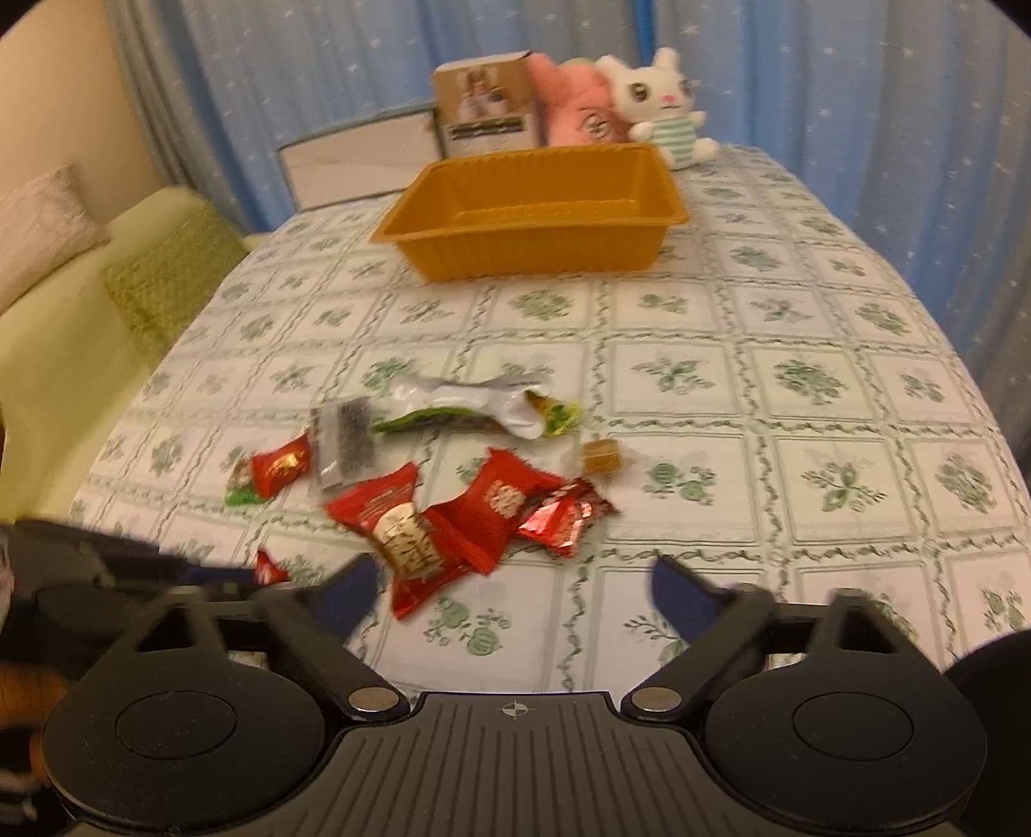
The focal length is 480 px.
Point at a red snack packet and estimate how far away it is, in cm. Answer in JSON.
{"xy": [481, 518], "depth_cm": 23.8}
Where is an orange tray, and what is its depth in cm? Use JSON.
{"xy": [610, 193], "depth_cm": 49.4}
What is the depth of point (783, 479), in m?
0.242
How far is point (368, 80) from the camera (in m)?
0.822
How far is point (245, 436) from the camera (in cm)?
33.9
